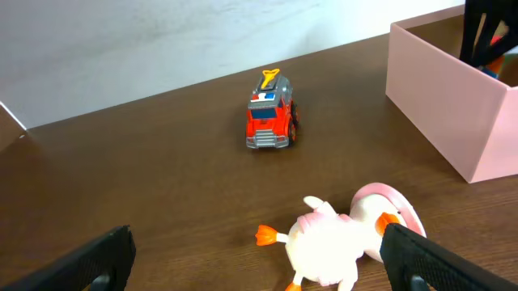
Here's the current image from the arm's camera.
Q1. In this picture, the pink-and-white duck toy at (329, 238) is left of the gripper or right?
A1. Right.

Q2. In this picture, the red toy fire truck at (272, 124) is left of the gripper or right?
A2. Right.

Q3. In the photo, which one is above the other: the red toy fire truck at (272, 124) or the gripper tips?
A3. The red toy fire truck at (272, 124).

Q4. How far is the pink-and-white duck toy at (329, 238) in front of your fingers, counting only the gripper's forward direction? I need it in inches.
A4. 2.8 inches.

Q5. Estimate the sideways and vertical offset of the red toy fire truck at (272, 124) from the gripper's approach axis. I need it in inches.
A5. 0.6 inches to the right / 1.8 inches down.

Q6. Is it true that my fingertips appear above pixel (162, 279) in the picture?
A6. Yes.

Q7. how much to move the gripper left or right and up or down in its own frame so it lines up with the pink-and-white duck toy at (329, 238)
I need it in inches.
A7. 2.0 inches to the right / 2.9 inches down.

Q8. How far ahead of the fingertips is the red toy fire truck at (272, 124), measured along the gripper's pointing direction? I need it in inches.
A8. 9.2 inches.

